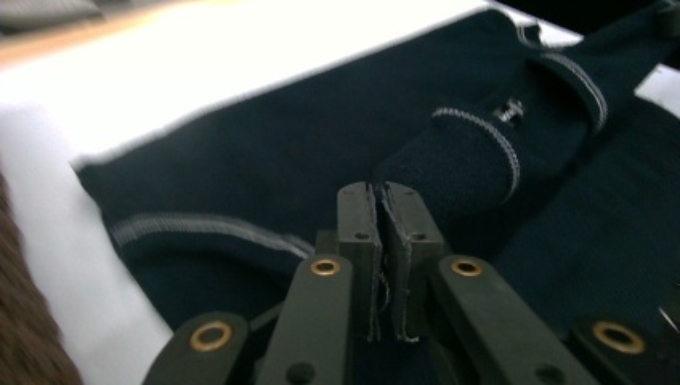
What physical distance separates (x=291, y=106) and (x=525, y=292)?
0.232 m

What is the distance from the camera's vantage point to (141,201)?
9.14 inches

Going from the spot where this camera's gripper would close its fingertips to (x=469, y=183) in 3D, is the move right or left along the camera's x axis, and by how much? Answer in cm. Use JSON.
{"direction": "right", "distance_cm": 6.3}

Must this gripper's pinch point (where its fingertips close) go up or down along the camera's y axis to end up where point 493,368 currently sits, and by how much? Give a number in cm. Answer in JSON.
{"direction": "down", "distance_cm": 1.7}

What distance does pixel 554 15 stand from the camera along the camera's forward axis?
1.604 ft

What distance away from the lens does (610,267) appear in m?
0.222

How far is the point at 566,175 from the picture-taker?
273 millimetres

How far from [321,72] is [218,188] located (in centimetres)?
17.1

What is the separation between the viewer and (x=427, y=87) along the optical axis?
13.62 inches

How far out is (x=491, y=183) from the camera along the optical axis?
7.96 inches

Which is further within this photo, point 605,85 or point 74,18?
point 74,18

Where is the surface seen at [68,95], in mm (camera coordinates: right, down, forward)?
(-244, -87, 309)

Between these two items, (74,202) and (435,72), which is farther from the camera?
(435,72)

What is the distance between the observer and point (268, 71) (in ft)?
1.165

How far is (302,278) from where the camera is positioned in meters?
0.069

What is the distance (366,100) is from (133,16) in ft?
1.167

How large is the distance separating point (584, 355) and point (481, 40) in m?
0.434

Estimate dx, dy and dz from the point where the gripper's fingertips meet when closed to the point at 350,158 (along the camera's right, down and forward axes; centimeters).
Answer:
(-0.2, -3.5, 16.4)

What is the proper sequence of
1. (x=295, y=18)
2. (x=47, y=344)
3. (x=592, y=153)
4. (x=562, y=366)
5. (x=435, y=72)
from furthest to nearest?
1. (x=295, y=18)
2. (x=435, y=72)
3. (x=592, y=153)
4. (x=47, y=344)
5. (x=562, y=366)

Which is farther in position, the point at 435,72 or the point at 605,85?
the point at 435,72

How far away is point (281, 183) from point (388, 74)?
7.04 inches

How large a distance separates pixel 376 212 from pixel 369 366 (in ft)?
0.377

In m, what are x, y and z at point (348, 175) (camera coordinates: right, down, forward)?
(0.006, -0.013, 0.264)

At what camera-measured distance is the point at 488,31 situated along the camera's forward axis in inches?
16.92

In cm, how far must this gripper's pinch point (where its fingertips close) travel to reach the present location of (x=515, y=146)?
14.6

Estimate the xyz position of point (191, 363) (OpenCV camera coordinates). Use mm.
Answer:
(-22, 25, 52)

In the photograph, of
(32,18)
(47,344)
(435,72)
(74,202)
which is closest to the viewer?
(47,344)
